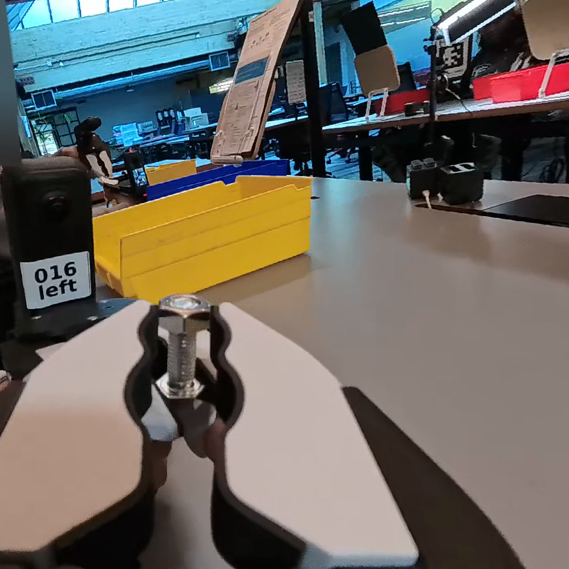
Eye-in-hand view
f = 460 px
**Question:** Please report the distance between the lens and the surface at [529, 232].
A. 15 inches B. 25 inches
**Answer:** B.

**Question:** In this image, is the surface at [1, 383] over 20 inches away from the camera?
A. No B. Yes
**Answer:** A.

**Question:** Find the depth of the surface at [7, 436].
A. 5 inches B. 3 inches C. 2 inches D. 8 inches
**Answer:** B.

